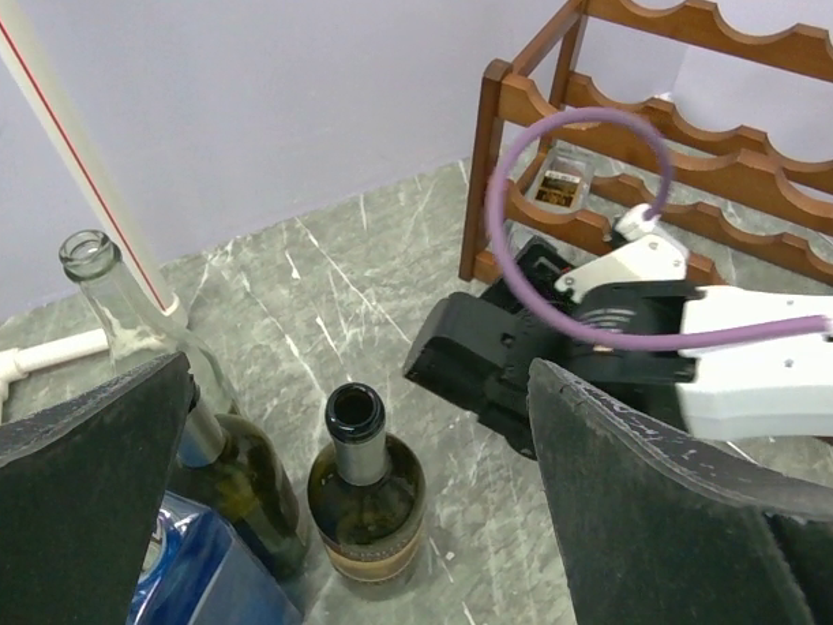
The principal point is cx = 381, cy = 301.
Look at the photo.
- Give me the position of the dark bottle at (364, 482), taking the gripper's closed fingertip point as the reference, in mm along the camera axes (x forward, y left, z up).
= (173, 3, -82)
